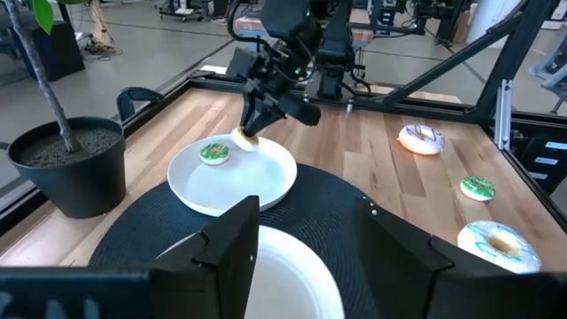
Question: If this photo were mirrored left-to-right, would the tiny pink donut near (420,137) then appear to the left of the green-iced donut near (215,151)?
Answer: Yes

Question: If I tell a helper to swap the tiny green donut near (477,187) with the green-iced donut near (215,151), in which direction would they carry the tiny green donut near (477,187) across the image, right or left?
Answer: Left

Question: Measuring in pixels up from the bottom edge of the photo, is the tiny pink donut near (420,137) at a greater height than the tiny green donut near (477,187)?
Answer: Yes

